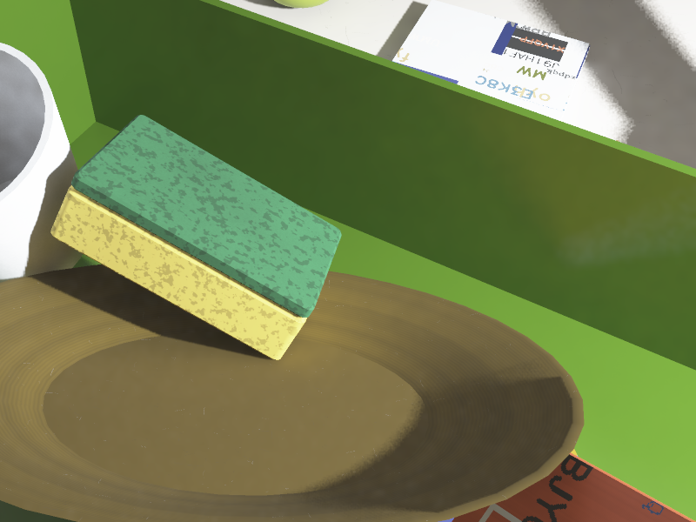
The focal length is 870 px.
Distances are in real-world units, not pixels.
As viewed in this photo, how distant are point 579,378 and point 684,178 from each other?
4.69 inches

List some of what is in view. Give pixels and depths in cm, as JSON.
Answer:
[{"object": "plate", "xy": [261, 425], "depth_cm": 27.9}, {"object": "sponge", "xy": [199, 235], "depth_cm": 31.7}]

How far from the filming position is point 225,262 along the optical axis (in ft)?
1.03

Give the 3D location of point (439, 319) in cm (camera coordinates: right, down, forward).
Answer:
(3.8, 2.4, 36.0)

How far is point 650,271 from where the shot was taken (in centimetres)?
41.6

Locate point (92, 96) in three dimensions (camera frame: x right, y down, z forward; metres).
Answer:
(-0.155, -0.100, 0.528)

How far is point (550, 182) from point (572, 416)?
166 millimetres

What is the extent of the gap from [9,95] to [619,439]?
315 mm

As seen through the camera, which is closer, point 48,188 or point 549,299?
point 48,188

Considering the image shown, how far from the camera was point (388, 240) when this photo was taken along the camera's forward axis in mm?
490

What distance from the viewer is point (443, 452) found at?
0.869 ft

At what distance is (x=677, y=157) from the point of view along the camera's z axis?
55.7 cm

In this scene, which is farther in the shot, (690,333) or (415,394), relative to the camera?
(690,333)

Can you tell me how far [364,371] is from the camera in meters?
0.33

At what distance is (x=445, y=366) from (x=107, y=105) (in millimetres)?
302

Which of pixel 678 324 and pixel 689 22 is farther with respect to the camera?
pixel 689 22

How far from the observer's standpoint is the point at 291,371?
12.77 inches

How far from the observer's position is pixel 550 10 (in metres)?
0.66
